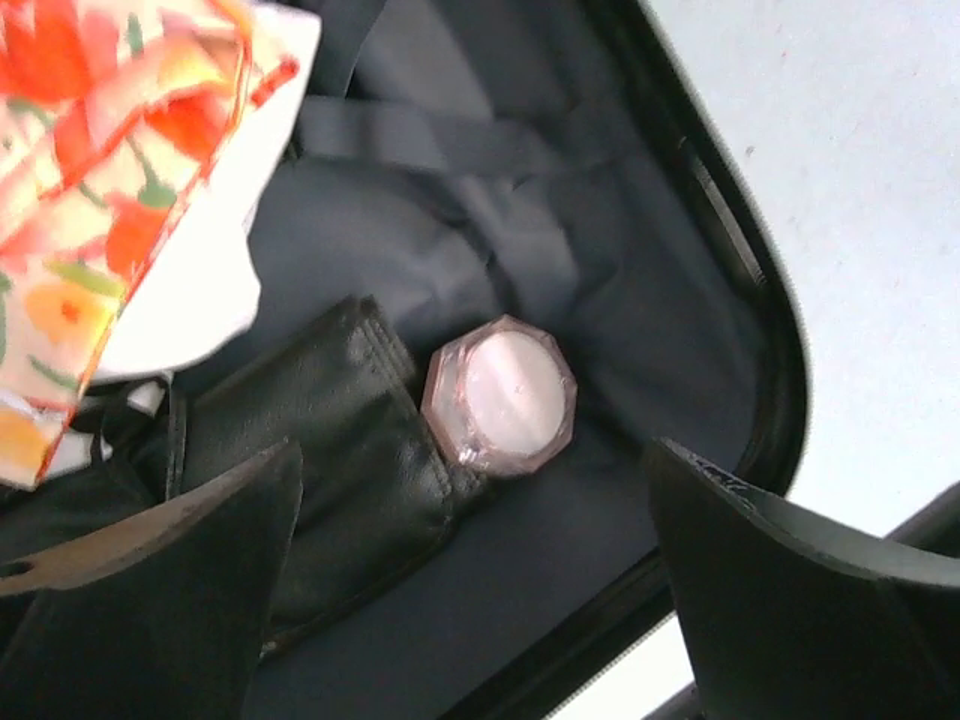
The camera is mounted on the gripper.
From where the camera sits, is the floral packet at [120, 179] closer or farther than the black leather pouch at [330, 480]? closer
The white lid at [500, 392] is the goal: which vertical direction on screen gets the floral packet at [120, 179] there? down
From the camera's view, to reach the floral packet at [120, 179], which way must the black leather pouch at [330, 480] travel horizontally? left
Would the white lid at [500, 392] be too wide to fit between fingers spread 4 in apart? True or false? false
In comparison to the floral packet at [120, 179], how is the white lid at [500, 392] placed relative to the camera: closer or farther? farther
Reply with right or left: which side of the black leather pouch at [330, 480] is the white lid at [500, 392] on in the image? right
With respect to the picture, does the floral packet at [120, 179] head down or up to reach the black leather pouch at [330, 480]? down
